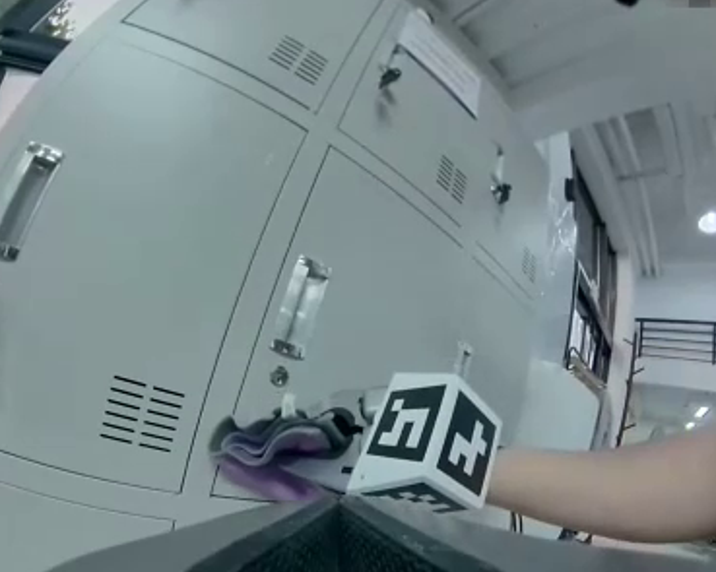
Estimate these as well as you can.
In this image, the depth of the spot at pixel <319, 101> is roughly 360 mm.
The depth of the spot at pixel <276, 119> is 323 mm.
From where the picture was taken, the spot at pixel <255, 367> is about 271 mm away.
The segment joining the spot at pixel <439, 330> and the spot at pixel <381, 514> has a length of 369 mm.
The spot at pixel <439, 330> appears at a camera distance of 430 mm.
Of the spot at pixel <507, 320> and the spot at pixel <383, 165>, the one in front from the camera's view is the spot at pixel <383, 165>.
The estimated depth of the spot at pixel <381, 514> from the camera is 78 mm.
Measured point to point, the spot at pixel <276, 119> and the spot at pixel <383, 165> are 151 mm apart.
